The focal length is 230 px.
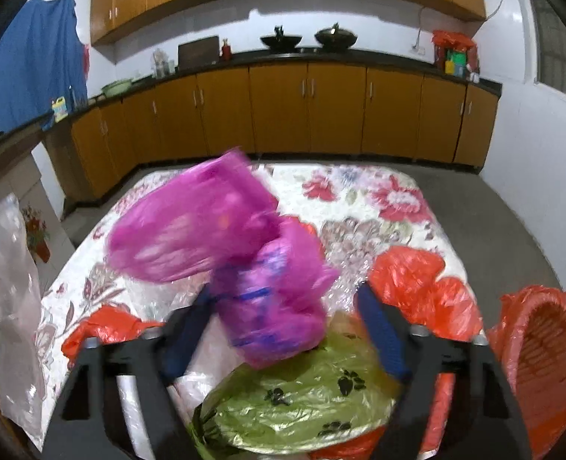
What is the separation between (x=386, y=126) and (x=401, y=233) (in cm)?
140.9

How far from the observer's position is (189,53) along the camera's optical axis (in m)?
1.47

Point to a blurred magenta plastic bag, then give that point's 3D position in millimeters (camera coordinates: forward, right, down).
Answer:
[227, 244], at (93, -23, 6)

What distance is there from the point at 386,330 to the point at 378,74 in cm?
156.1

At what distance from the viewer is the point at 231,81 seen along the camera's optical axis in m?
1.25

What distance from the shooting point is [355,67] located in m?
1.11

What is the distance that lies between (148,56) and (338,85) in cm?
191.5

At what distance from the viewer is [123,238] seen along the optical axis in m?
0.07

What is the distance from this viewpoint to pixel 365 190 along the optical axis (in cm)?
32.9

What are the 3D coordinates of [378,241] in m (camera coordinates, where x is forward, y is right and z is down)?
(0.248, 0.109, 0.014)

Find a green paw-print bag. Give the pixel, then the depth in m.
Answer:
[298, 401], 0.082 m

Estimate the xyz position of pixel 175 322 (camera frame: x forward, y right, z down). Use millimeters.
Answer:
(77, -42, 36)

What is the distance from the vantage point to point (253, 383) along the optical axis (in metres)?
0.09

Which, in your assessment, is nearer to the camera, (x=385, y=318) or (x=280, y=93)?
(x=385, y=318)

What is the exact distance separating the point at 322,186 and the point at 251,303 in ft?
0.91

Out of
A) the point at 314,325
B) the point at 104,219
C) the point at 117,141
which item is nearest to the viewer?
the point at 314,325

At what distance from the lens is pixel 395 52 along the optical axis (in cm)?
133.3

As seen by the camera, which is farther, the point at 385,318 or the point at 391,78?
the point at 391,78

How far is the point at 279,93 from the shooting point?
129.4 cm
